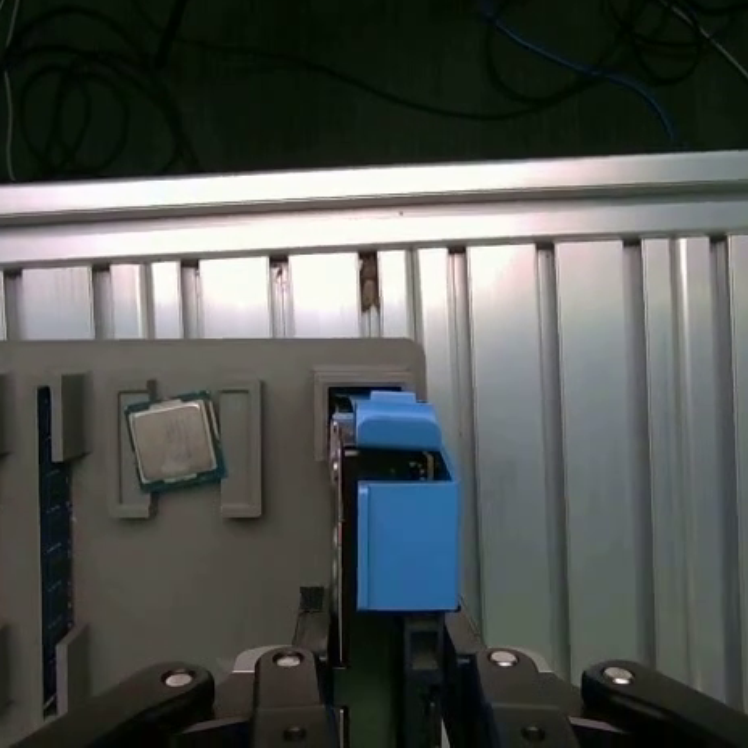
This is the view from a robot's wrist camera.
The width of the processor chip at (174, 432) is 0.035 meters.
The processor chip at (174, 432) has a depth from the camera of 0.267 meters.
